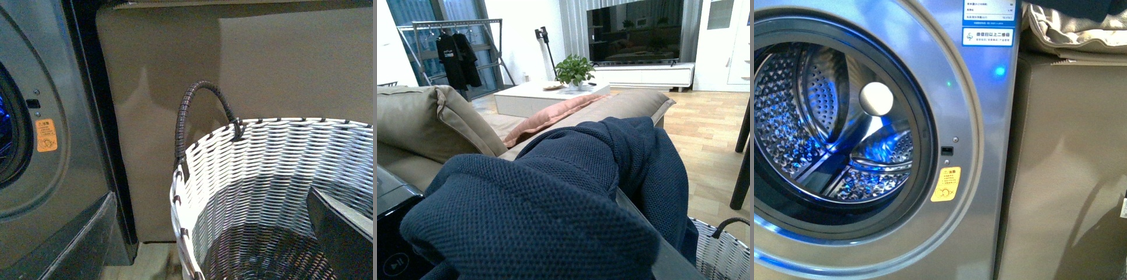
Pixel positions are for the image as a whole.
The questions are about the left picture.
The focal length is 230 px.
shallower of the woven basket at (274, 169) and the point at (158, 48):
the point at (158, 48)
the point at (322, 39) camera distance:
33.9 cm
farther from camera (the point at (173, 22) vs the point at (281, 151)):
the point at (281, 151)
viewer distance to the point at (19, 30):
31.6 cm
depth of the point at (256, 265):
54.0 cm
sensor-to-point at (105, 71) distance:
38.3 cm
